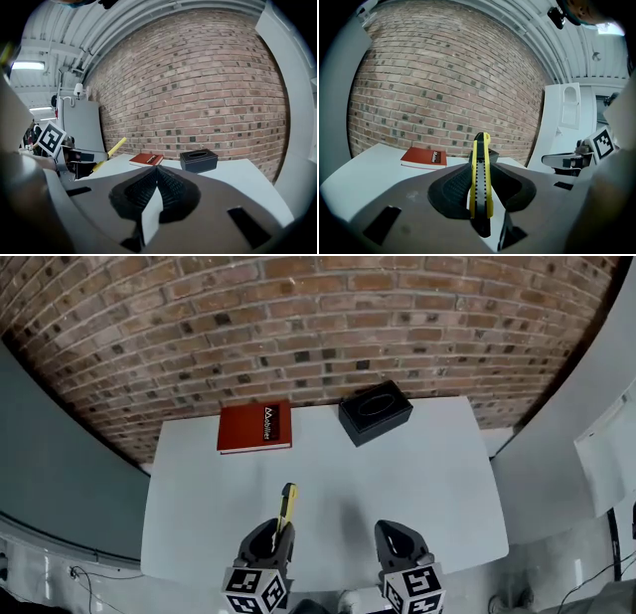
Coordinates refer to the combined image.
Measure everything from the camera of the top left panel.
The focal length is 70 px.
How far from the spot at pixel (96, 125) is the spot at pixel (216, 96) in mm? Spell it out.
one thousand three hundred fifteen millimetres
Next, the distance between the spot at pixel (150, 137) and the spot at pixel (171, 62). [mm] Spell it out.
six hundred sixty millimetres
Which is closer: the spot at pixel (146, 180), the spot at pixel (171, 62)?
the spot at pixel (146, 180)
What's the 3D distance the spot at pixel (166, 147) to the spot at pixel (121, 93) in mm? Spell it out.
seven hundred forty-four millimetres
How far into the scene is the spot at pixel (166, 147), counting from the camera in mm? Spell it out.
five hundred ninety-five millimetres
